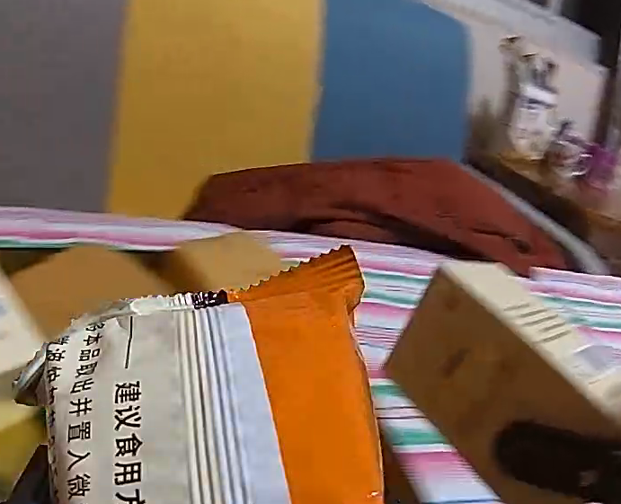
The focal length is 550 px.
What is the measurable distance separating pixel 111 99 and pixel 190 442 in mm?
958

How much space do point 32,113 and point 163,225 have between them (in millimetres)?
575

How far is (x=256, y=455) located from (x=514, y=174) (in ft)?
4.422

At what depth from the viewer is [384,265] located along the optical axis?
1.764 feet

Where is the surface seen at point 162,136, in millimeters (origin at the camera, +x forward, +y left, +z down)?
(970, 264, -215)

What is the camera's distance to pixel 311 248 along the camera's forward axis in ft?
1.724

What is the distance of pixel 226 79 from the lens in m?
0.987

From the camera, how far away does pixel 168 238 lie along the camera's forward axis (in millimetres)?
476

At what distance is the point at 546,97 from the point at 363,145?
2.146ft

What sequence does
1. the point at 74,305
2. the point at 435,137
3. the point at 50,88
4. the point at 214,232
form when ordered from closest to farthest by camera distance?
the point at 74,305, the point at 214,232, the point at 50,88, the point at 435,137

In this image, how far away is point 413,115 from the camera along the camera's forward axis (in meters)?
1.133

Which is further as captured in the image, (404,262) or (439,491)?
(404,262)

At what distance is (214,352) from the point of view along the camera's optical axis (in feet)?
0.325

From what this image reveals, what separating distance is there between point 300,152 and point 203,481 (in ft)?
3.300

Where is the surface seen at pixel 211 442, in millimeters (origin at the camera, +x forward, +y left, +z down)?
(86, 16, 31)

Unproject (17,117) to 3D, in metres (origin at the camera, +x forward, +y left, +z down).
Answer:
(0.881, 0.517, -0.258)

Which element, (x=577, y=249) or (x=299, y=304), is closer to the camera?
(x=299, y=304)

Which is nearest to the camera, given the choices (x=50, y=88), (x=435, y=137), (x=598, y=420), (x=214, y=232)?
(x=598, y=420)

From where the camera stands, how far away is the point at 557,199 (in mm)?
1166

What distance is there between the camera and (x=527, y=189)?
126.7 centimetres

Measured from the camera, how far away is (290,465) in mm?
86

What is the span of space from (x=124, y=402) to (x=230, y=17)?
3.298 ft

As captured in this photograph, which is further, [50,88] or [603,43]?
[603,43]
